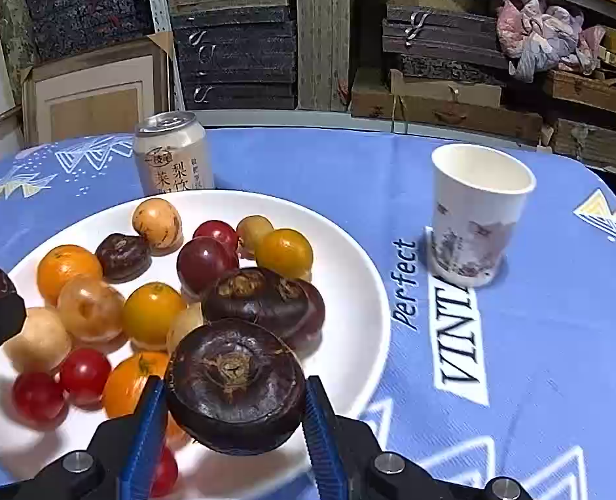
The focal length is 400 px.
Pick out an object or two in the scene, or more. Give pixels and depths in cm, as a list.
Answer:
- white plate (358, 323): 22.2 cm
- blue tablecloth (561, 336): 23.6 cm
- can (173, 160): 30.7 cm
- paper cup (479, 218): 24.0 cm

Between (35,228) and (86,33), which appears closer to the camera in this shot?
(35,228)

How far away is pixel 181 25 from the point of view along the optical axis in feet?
3.71

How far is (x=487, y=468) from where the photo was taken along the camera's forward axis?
167mm

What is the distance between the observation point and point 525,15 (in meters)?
0.92

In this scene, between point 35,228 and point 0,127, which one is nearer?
point 35,228

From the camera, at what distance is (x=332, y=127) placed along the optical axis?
126.2 cm

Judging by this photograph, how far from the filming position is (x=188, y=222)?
12.38 inches

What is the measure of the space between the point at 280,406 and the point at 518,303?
0.23 metres

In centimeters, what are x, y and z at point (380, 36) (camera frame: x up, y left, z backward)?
(68.7, -25.7, -116.4)

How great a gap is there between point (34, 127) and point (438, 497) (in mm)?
1643

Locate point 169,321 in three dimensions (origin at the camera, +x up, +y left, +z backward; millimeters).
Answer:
(-38, 74, -205)

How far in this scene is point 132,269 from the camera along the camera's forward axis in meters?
0.27

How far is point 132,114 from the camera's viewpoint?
1.18m

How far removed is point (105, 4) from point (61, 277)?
139.1 centimetres

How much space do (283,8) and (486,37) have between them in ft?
2.01

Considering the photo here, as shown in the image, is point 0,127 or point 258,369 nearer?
point 258,369

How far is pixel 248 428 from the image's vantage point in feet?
0.32
